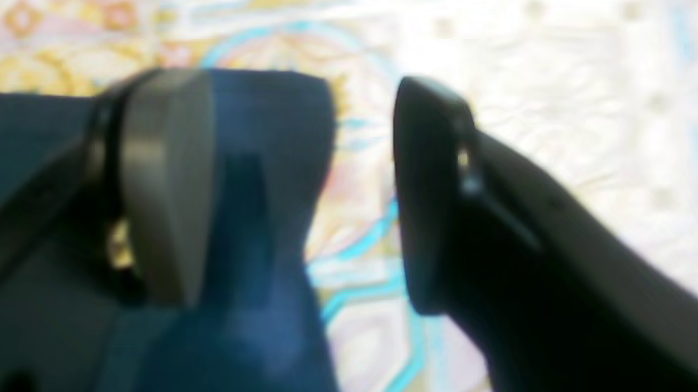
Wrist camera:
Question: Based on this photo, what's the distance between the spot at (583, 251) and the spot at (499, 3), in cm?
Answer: About 14.5 cm.

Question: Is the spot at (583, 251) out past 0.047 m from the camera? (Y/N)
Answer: Y

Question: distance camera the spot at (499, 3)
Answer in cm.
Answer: Roughly 19.5 cm.

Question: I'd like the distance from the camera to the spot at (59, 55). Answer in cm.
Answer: It's about 18.1 cm away.

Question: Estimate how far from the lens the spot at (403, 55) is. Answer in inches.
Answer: The camera is 7.5 in from the spot at (403, 55).

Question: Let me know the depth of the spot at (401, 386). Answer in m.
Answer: Approximately 0.186 m.

